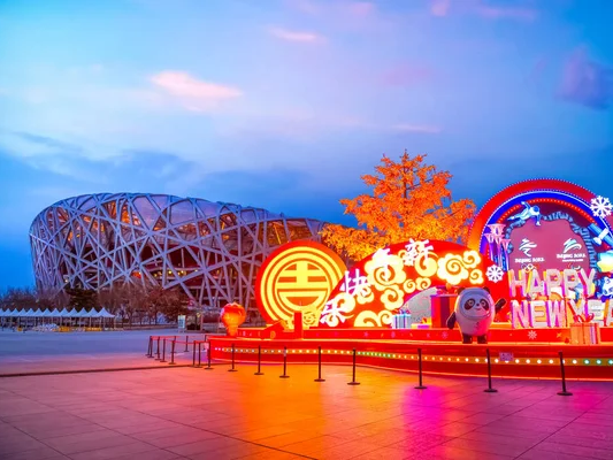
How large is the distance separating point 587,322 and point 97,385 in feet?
43.3

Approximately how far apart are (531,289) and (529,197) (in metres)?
4.51

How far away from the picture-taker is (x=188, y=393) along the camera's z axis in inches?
444

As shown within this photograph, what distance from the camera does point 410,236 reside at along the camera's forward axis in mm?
27963

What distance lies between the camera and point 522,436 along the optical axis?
6.78 meters

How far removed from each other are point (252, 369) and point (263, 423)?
860 cm

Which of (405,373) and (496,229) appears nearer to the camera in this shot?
(405,373)

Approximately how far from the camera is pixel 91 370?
15902 millimetres

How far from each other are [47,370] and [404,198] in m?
19.9

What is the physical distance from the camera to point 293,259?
20133 millimetres

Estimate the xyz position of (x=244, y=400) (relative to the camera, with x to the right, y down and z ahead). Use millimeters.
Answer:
(-1279, 3530, 10245)

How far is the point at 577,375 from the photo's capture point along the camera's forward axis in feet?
40.3

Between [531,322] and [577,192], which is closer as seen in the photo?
[531,322]

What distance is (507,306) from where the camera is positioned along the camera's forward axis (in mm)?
17452

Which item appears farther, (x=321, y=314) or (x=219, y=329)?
(x=219, y=329)

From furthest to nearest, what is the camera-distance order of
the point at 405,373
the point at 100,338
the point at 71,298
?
the point at 71,298 > the point at 100,338 > the point at 405,373

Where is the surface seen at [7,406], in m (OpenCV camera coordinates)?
(-5.89, 3.48, 9.92)

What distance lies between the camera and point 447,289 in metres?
17.3

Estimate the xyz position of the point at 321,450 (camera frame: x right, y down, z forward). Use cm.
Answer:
(19, 281, 630)

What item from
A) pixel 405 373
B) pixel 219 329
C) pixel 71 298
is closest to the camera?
pixel 405 373

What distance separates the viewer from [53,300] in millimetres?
75082

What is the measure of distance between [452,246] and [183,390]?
1065 centimetres

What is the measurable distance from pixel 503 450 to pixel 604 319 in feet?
37.4
